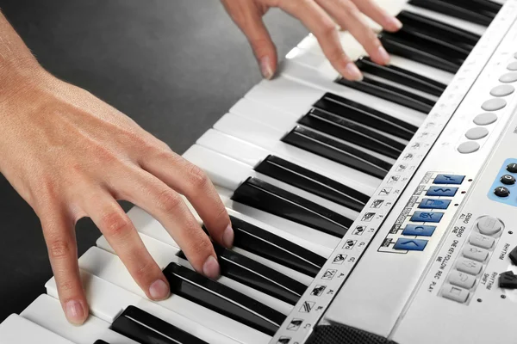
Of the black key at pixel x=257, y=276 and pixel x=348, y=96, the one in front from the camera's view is the black key at pixel x=257, y=276.
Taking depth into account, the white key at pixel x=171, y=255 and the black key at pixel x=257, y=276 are 2.2 inches apart.
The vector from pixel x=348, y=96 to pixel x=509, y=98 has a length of 4.7 inches.
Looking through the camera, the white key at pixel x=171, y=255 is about 27.9 inches away.
